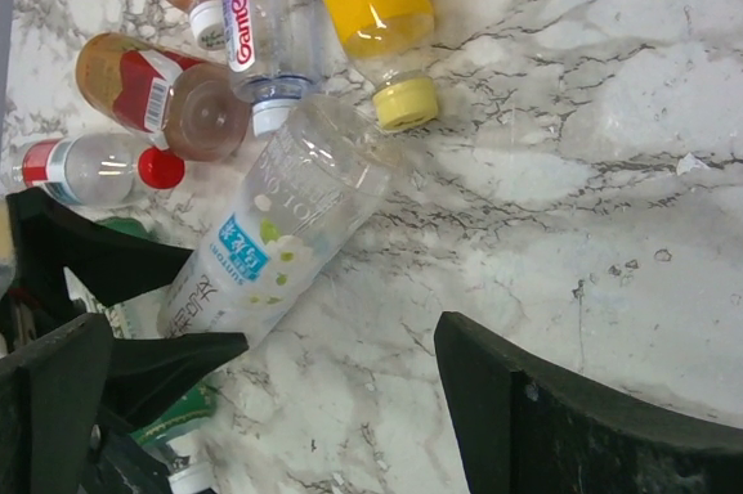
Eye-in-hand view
**With pixel x increasing to the right, is the red cap at 160,166's x-coordinate minus the image centre's x negative or positive?**
Negative.

**Which edge of the image, left or right, is the gripper closer to than the red cap at 160,166 is?**
Right.

